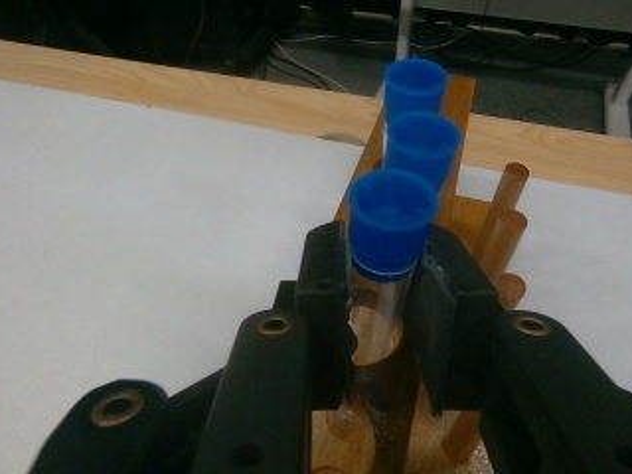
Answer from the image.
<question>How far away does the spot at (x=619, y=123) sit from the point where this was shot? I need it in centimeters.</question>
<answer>Depth: 131.2 cm.</answer>
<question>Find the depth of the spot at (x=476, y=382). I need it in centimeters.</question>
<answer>About 7.7 cm.</answer>
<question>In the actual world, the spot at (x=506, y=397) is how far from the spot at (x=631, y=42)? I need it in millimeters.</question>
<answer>My estimate is 2131 mm.</answer>
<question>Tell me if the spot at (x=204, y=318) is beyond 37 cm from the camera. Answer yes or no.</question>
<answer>No</answer>
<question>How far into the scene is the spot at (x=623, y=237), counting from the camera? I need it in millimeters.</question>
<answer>Roughly 231 mm.</answer>
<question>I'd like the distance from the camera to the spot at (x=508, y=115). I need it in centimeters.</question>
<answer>Roughly 143.1 cm.</answer>
